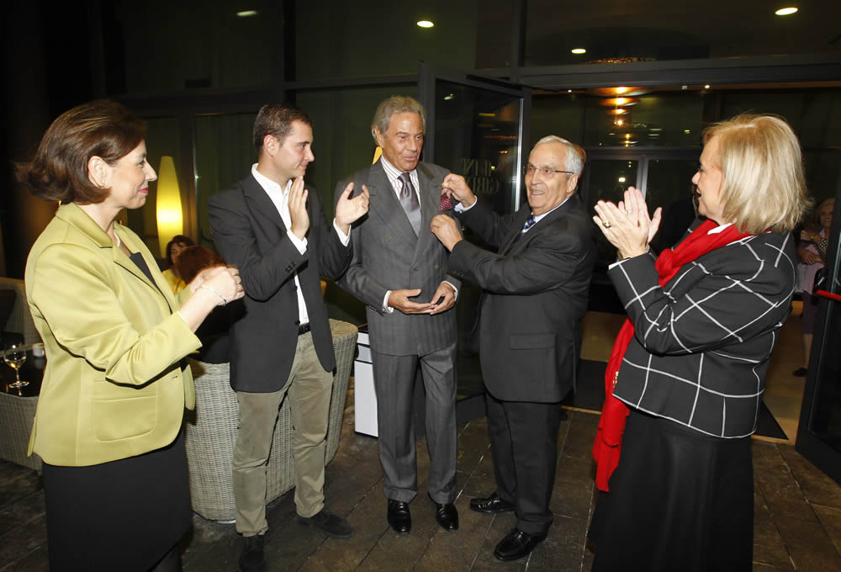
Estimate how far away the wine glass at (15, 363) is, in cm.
311.1
